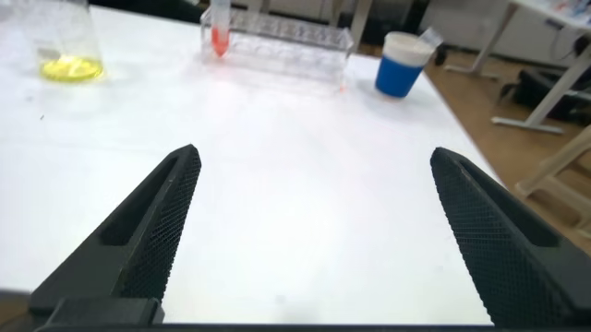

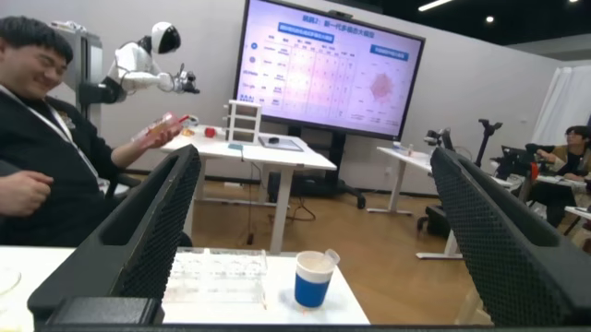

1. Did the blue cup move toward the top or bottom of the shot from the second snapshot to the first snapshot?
Top.
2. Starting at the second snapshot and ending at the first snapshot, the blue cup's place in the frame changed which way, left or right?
Right.
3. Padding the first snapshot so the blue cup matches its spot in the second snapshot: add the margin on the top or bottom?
Top.
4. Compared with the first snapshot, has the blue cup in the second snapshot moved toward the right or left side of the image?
Left.
